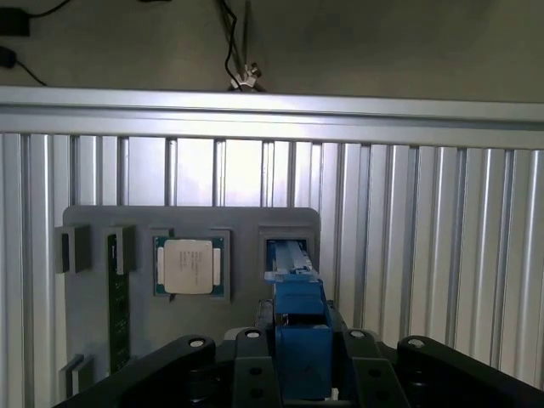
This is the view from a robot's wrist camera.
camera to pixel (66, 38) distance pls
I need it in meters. 1.067 m.
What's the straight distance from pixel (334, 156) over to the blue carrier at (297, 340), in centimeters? 18.8 cm.
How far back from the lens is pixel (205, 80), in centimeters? 108.5 cm.
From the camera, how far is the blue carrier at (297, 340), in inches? 4.4 in.
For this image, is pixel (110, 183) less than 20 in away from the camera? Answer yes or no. Yes.
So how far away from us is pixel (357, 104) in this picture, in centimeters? 26.9 cm.
